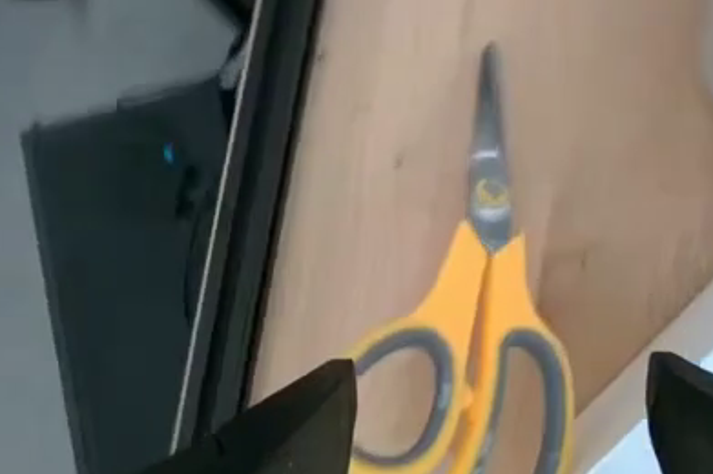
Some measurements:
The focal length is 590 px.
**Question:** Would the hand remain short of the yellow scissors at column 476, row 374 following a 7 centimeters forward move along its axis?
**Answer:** No

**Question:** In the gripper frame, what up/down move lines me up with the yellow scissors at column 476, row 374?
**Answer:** Down 2.8 centimeters

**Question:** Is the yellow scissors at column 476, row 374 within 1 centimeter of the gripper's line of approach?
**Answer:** No

